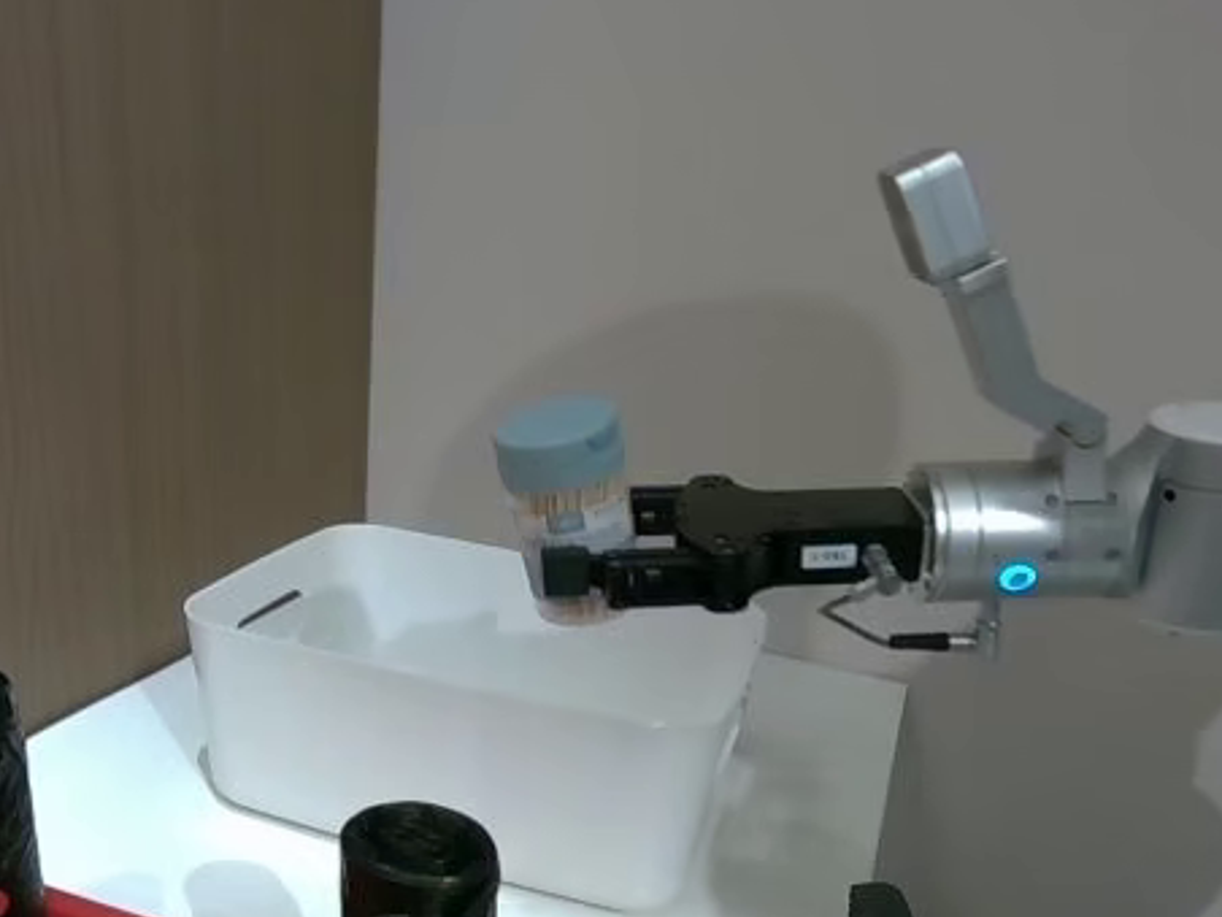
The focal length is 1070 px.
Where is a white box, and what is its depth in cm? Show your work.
Pixel: (347, 729)
Edges: (191, 640), (719, 767)
Size in pixels = √((719 − 191)² + (767 − 640)²) = 543 px
Real size ≈ 27.7 cm
Distance = focal length × real size / size in pixels = 1070 × 27.7 / 543 = 54.6 cm
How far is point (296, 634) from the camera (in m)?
0.681
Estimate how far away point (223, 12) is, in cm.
65.7
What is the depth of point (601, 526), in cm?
41.3
